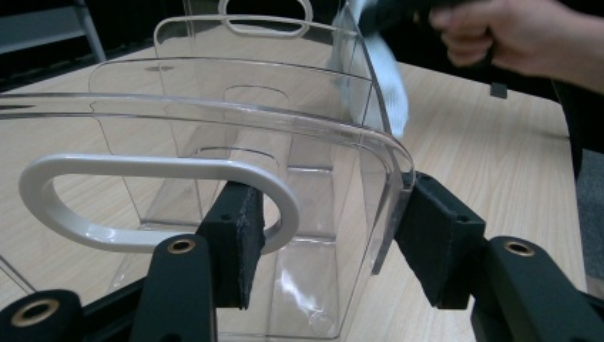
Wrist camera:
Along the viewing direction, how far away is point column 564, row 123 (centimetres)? Point column 564, row 123 sits about 37.7cm away.
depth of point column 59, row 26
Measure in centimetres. Estimated at 171.5cm.
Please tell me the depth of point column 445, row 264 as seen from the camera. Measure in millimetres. The camera is 73mm from point column 445, row 264.
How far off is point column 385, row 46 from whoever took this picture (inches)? Somewhere near 11.3in.
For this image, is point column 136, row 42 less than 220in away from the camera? yes
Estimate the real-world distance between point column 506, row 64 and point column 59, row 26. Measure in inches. Roughly 87.4in in a straight line.
